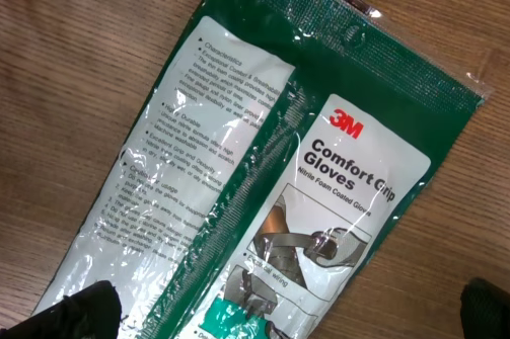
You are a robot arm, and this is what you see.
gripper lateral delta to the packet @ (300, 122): right 0.5 centimeters
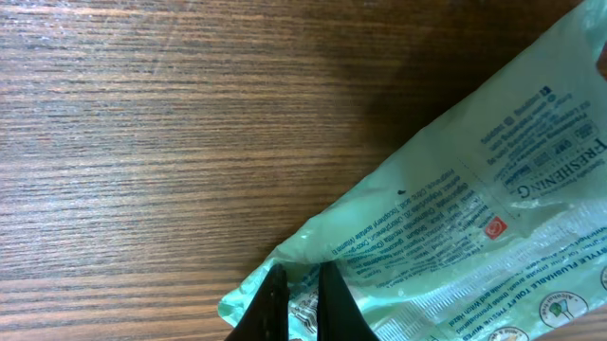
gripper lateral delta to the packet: right 4.3 centimeters
